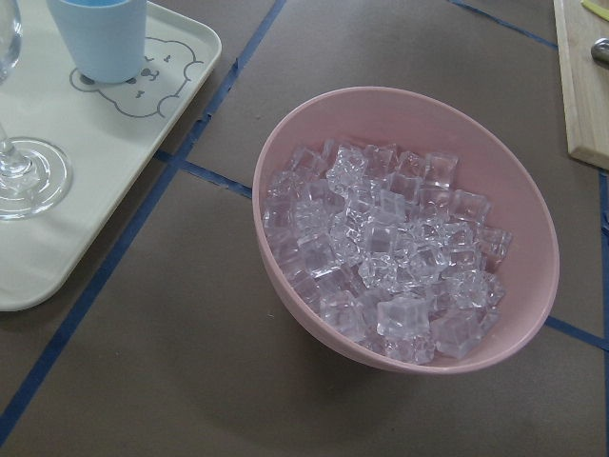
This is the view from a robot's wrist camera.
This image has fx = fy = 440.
Estimate the distance between the camera and the surface at <505, 38>. In cm, please. A rough figure will do. Spell it out. Fifty-six centimetres
Check whether the distance from the camera to the surface at <24, 281> exceeds 50 centimetres. Reply YES or NO. NO
Tell me the distance from the viewpoint to the surface at <278, 306>. In cm, please. A rough figure will do. Spell it out. Thirty-three centimetres
Please estimate how far the surface at <295, 197> lies from the surface at <24, 281>. In cm, please. A rough figure will do. Spell it out. Nineteen centimetres
In three-dimensional space, how far apart are the surface at <269, 409> and the surface at <505, 38>? In cm, please. A rough figure will do. Spell it out. Fifty-three centimetres
Estimate the true distance between the surface at <278, 306> and the surface at <307, 110>. In cm, please. A rough figure will do. Spell it out. Fourteen centimetres
